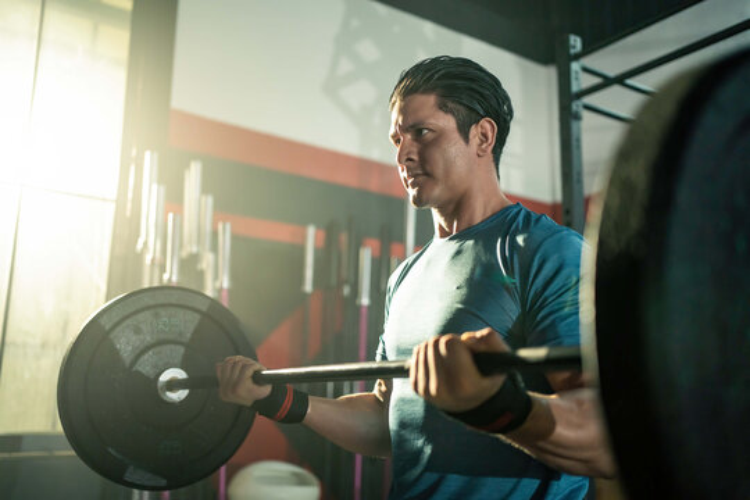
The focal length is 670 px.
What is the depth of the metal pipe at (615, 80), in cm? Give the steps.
Endpoints: (575, 92), (652, 90)
True span ≈ 30.9 cm
Apparent span = √((652 - 575)² + (92 - 90)²) = 77 px
Depth = focal length · true span / apparent span = 670 · 30.9 / 77 = 268.9 cm
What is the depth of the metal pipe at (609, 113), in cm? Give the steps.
Endpoints: (582, 104), (629, 121)
True span ≈ 20.7 cm
Apparent span = √((629 - 582)² + (121 - 104)²) = 50 px
Depth = focal length · true span / apparent span = 670 · 20.7 / 50 = 277.4 cm
